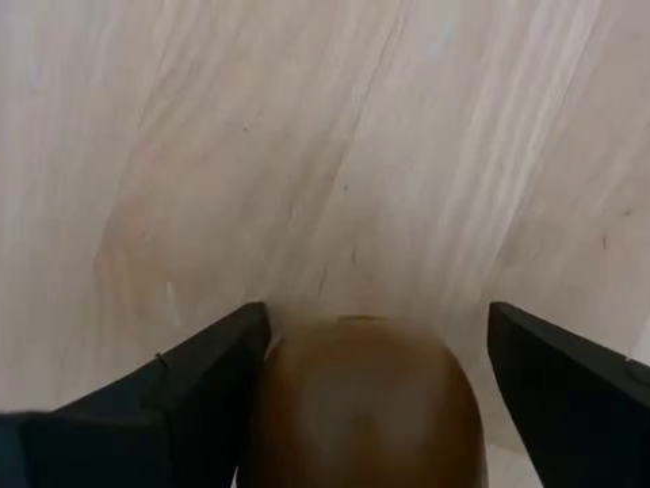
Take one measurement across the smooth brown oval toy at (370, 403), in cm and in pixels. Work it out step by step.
Real size ≈ 4.2 cm
Opposite edges: (256, 403), (475, 403)
Size in pixels = 475 − 256 = 219 px
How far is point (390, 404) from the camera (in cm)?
7.5
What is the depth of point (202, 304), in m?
0.107
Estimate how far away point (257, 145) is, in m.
0.102
